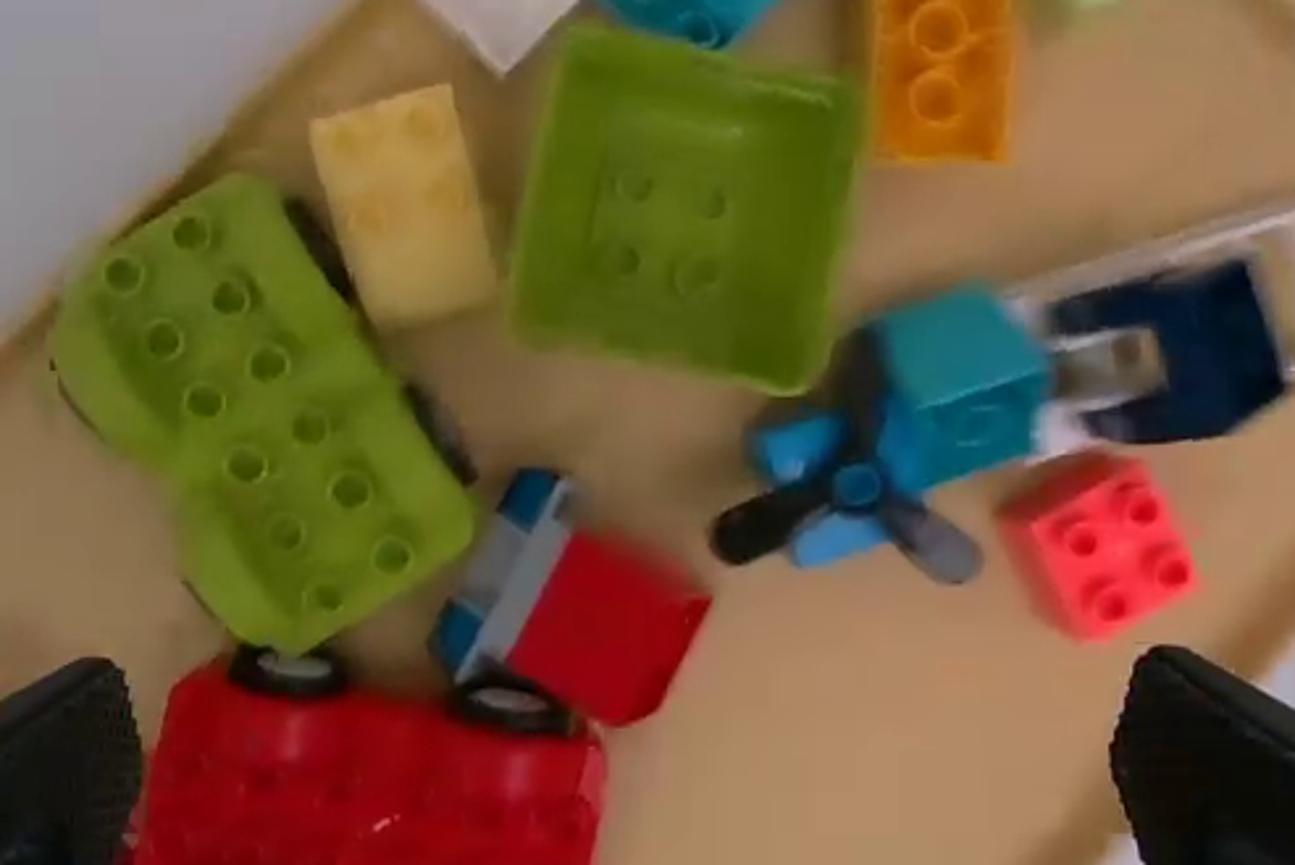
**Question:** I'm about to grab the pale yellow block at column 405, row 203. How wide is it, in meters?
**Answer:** Roughly 0.033 m.

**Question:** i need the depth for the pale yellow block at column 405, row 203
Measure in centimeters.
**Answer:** Roughly 23.0 cm.

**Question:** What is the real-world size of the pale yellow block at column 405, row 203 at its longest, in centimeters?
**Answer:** Roughly 5.1 cm.

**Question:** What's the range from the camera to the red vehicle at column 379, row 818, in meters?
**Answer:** Roughly 0.215 m.

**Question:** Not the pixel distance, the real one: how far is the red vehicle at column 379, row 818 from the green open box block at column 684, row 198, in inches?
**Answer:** Roughly 5.8 in.

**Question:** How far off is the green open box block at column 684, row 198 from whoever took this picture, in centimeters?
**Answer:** Roughly 22.6 cm.

